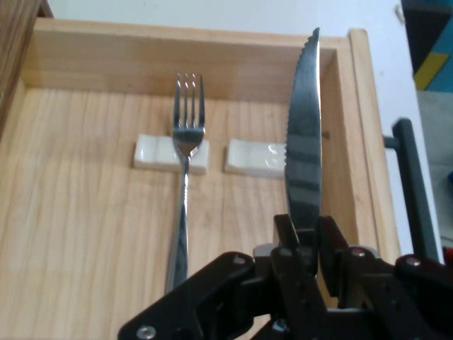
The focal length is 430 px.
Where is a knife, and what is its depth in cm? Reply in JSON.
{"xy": [302, 168], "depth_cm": 17.9}
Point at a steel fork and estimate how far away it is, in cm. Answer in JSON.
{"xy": [187, 132], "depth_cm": 43.8}
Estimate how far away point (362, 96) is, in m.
0.389
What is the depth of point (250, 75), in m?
0.453
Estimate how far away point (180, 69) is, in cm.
44.7
